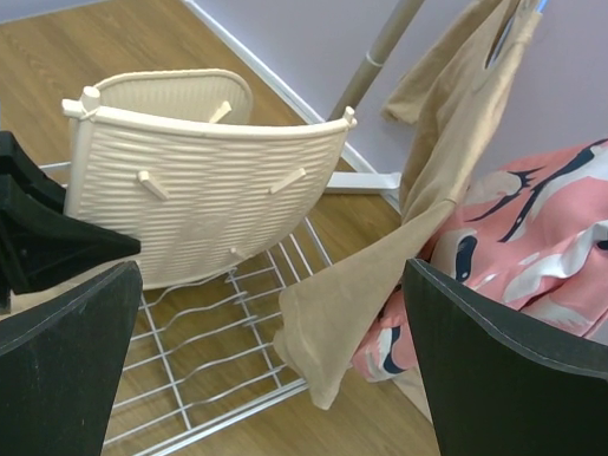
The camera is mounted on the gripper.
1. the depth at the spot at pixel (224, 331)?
56.1 cm.
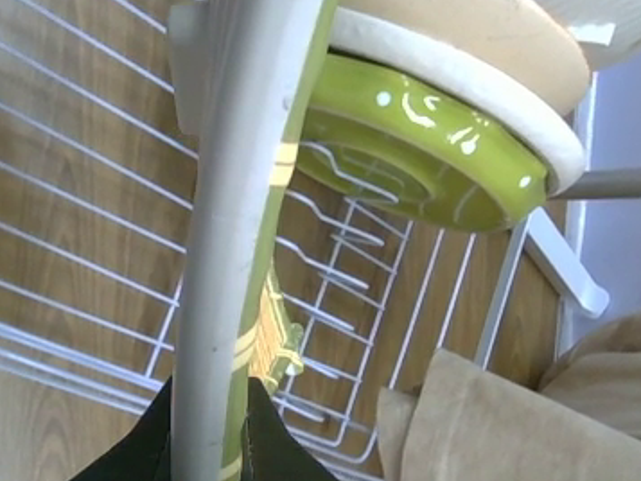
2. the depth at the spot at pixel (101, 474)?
8.7 cm.
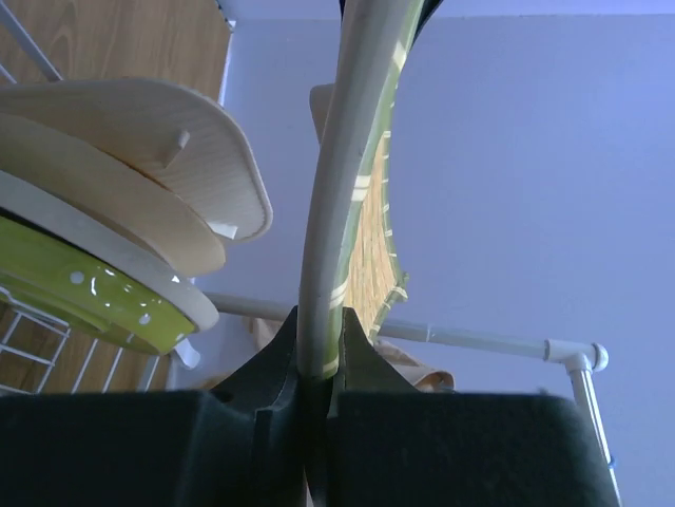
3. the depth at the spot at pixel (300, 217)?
70.9 cm.
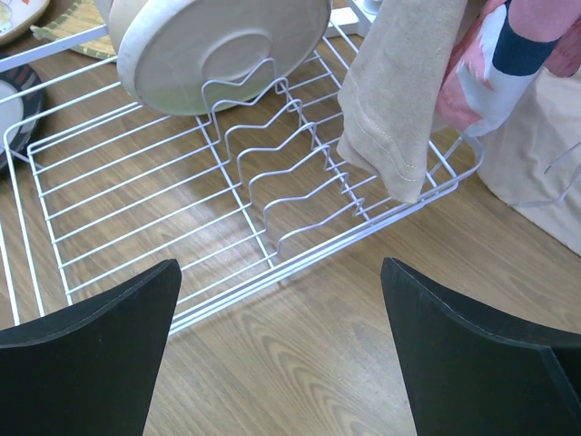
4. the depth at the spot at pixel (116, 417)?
9.7 cm.
